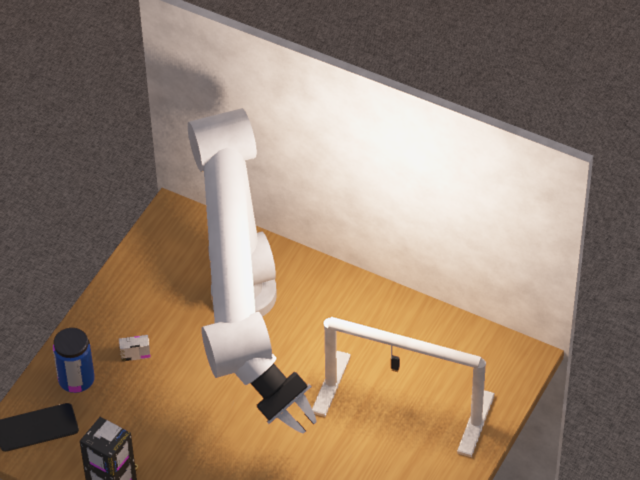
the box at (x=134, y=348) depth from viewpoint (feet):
17
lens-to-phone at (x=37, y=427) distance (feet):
16
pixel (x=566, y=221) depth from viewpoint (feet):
16
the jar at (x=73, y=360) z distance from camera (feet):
16
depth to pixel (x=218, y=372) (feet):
16
